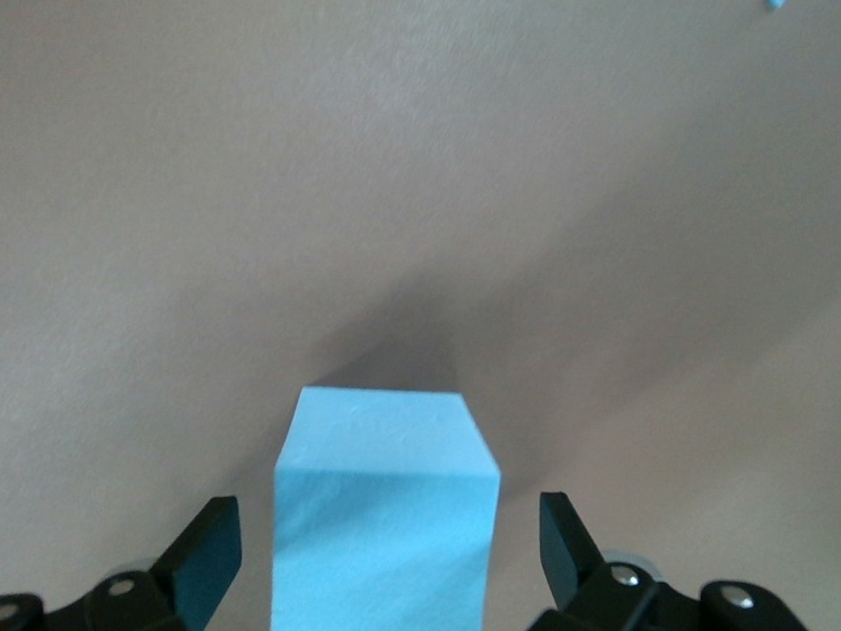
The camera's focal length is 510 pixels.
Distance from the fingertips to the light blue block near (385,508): 3.3 cm.
